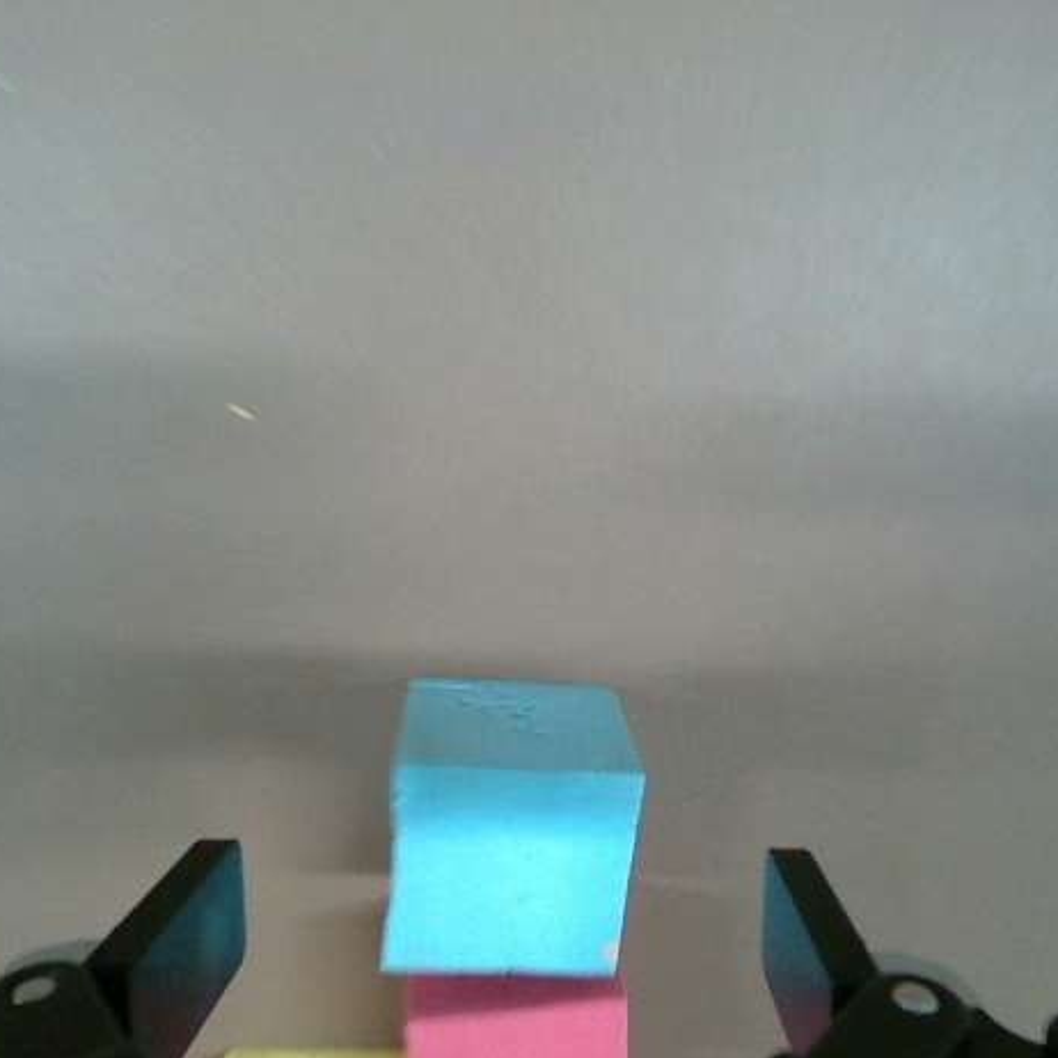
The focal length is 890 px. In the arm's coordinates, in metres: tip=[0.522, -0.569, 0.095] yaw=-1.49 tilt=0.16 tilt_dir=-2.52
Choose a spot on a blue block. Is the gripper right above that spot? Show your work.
Blue block: pixel (516, 779)
Going straight down, the gripper lands at: (500, 780)
Gap right in the picture: about 0.004 m
Gap up in the picture: about 0.000 m
Picture right, in the arm's axes = (cos(yaw), sin(yaw)) = (cos(-1.49), sin(-1.49)) = (0.081, -0.997)
Picture up, in the arm's axes = (-sin(yaw), cos(yaw)) = (0.997, 0.081)
Move = gap right * picture right + gap up * picture up = 0.004 * (0.081, -0.997) + 0.000 * (0.997, 0.081) = (0.000, -0.004) m
Goal = tip + move = (0.522, -0.569) + (0.000, -0.004) = (0.522, -0.573) m
Distance to move = sqrt(0.000^2 + (-0.004)^2) = 0.004 m
Lined up (within 0.02 m)? 0.004 < 0.02, so yes
